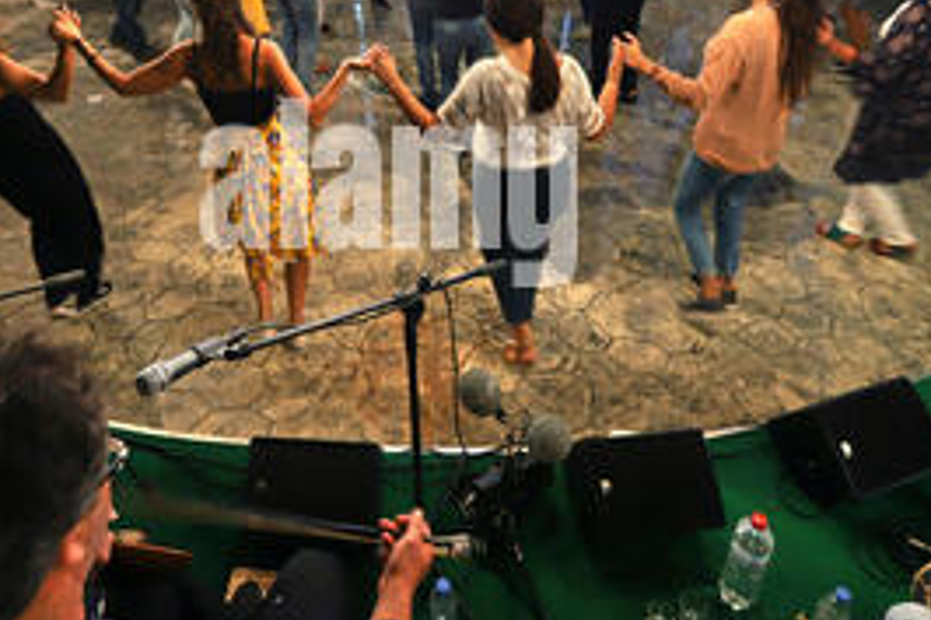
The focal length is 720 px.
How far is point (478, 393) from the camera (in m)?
2.322
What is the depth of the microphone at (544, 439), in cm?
231.4
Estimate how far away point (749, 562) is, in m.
2.318
